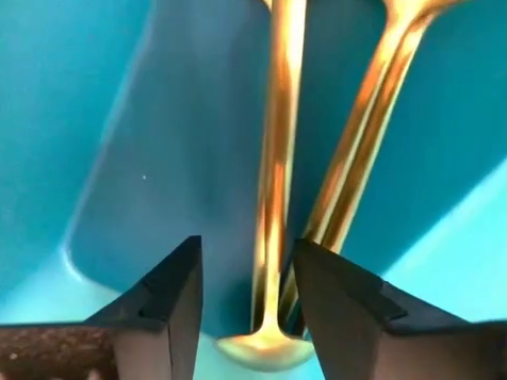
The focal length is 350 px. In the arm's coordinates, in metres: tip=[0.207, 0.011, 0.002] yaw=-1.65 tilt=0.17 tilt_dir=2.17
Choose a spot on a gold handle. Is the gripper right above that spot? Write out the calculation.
Gold handle: at (280, 160)
Going straight down, the gripper lands at: (258, 250)
Offset right in the image: about 0.005 m
Offset up in the image: about 0.030 m
Image right, in the arm's axes = (cos(yaw), sin(yaw)) = (cos(-1.65), sin(-1.65)) = (-0.079, -0.997)
Image up, in the arm's axes = (-sin(yaw), cos(yaw)) = (0.997, -0.079)
Move = offset right * image right + offset up * image up = 0.005 * (-0.079, -0.997) + 0.030 * (0.997, -0.079) = (0.030, -0.007) m
New position = tip + move = (0.207, 0.011) + (0.030, -0.007) = (0.237, 0.004) m
Length of the move = sqrt(0.030^2 + (-0.007)^2) = 0.031 m
Lined up (within 0.02 m)? 0.031 >= 0.02, so no
